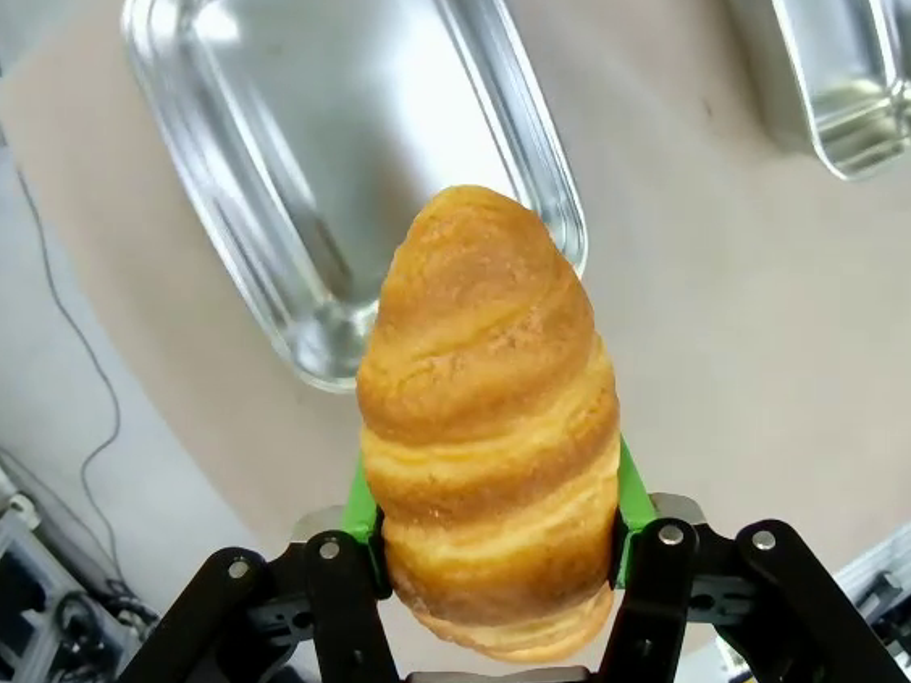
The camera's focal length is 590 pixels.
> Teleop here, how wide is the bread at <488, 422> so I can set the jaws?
Something like 5.1 cm.
